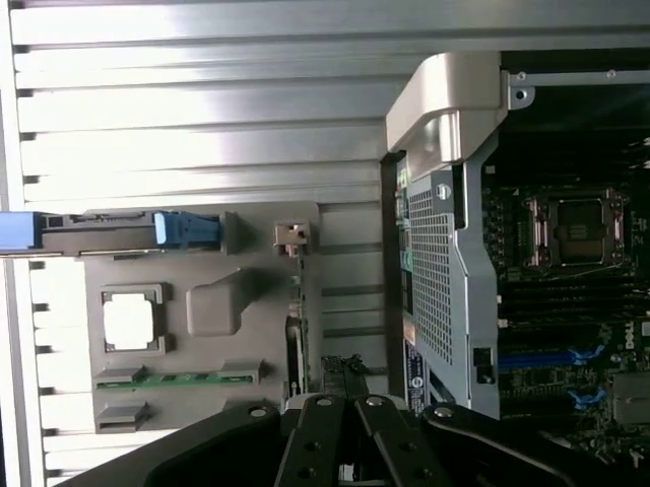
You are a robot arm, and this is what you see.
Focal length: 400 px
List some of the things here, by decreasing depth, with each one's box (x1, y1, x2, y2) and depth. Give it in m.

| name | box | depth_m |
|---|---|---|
| green RAM module | [95, 372, 253, 390] | 0.355 |
| blue and black bracket | [0, 211, 234, 258] | 0.212 |

